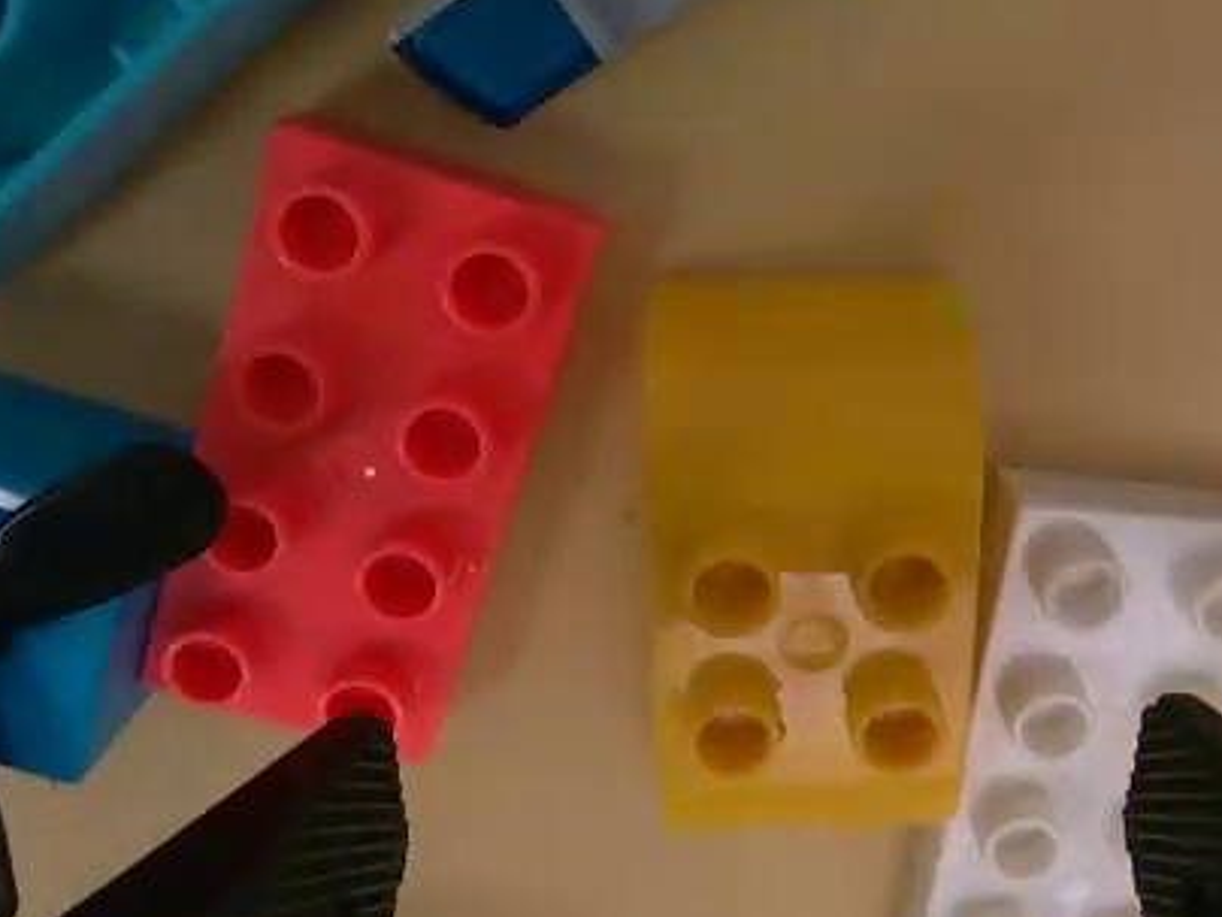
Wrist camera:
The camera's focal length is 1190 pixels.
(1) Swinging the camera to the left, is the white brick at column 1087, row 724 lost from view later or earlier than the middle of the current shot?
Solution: earlier
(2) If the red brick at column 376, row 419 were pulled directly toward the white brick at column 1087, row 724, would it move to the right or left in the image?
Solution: right
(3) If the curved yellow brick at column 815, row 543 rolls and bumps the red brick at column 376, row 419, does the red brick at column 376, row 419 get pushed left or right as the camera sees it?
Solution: left
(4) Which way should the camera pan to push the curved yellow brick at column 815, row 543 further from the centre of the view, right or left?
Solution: left
